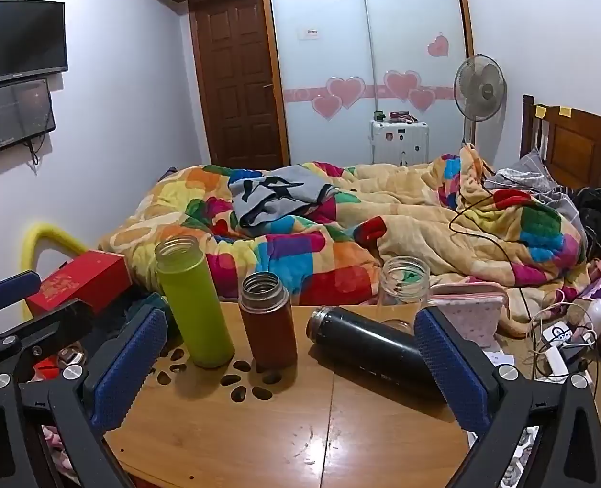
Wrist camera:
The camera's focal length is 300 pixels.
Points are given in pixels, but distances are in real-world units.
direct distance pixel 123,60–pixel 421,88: 2.2 m.
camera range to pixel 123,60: 1.5 m.
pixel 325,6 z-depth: 1.6 m.
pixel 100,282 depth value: 0.6 m.
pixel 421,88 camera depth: 1.9 m.
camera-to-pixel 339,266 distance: 0.7 m.
